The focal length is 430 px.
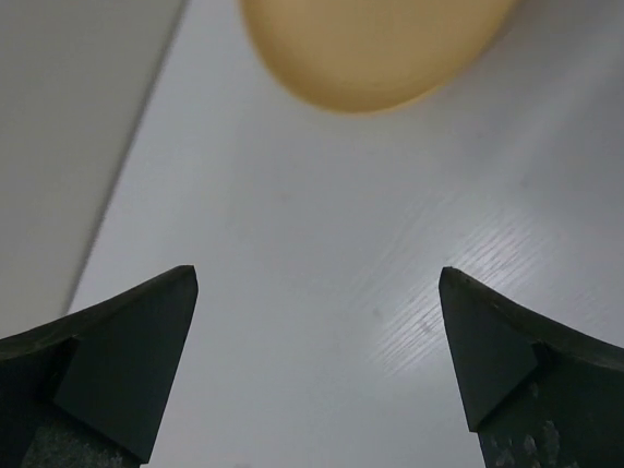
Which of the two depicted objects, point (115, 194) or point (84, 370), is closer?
point (84, 370)

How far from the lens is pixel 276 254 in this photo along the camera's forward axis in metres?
0.386

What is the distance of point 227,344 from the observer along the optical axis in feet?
1.472

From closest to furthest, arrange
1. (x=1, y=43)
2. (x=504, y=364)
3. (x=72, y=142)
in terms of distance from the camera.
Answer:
1. (x=504, y=364)
2. (x=1, y=43)
3. (x=72, y=142)

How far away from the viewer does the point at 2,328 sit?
21.93 inches

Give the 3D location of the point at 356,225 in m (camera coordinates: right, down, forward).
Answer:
(0.035, -0.007, 0.333)

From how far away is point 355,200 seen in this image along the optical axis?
329 millimetres

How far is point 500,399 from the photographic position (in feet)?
0.311

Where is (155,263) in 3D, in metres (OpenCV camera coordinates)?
(-0.177, 0.033, 0.494)

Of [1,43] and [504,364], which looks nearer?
[504,364]

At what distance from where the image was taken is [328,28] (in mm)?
307

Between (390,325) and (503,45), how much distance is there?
0.691ft

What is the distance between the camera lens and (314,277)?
1.202ft

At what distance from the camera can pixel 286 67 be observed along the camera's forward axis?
316 millimetres

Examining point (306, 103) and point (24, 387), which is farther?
point (306, 103)

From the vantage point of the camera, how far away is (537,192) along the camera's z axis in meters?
0.255

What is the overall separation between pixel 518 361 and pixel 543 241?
0.201 metres

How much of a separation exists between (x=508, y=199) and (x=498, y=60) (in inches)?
3.38

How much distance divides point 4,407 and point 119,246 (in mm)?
499

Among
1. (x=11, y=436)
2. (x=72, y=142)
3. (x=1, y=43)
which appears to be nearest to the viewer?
(x=11, y=436)

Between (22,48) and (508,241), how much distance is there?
36.7 centimetres

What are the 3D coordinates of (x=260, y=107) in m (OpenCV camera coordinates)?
(-0.044, -0.108, 0.363)

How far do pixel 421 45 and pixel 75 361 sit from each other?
265 mm
